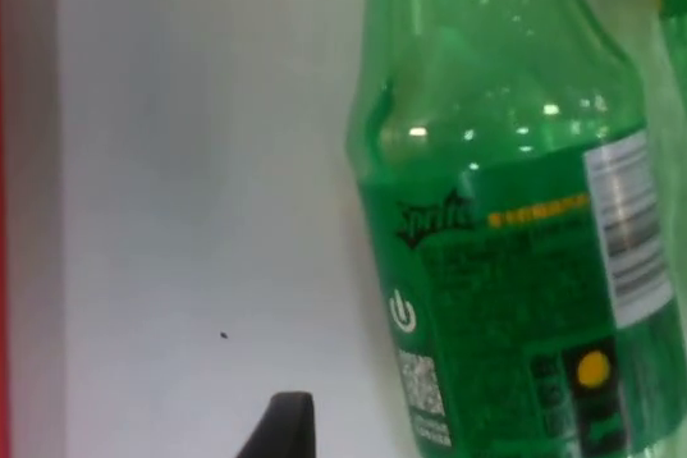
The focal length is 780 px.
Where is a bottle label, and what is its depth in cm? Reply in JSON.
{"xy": [531, 308], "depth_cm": 13.7}
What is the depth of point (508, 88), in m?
0.14
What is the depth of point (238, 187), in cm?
18.3
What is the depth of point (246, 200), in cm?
18.4
